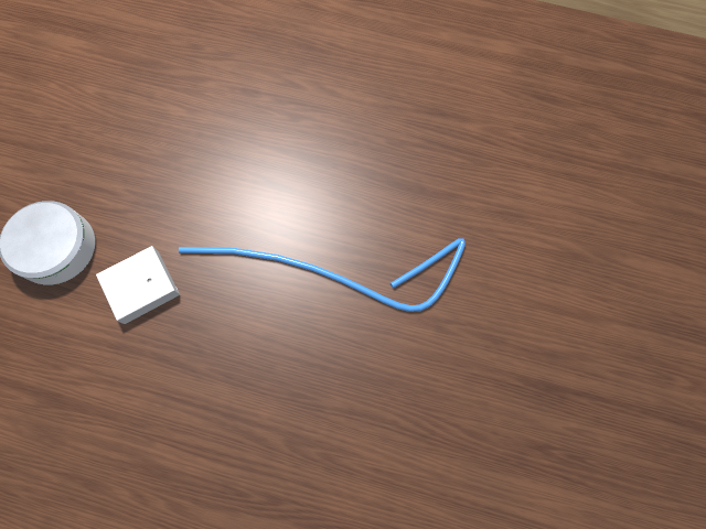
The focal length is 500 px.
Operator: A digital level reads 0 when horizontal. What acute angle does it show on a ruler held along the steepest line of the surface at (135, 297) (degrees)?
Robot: 0
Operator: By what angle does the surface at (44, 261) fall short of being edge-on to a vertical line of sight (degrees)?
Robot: 90
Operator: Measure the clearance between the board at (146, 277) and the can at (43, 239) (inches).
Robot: 0.9
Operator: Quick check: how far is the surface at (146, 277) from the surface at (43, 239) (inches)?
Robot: 4.3
